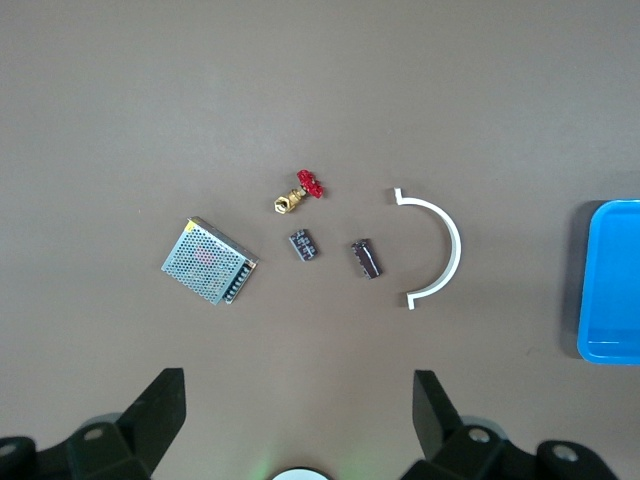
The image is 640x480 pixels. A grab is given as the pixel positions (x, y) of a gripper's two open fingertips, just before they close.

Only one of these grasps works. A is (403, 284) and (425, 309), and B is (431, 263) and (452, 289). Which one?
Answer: B

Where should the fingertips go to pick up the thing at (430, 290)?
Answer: [[443, 242], [463, 240]]

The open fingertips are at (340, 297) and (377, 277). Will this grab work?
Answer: No

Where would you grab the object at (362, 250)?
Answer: [[354, 264], [380, 252]]

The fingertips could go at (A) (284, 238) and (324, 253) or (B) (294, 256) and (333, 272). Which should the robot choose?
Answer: A

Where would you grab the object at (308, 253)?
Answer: [[293, 251], [316, 236]]

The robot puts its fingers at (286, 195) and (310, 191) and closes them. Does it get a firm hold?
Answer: No

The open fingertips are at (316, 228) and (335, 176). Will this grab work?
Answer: No

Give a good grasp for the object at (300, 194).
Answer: [[288, 185], [307, 201]]

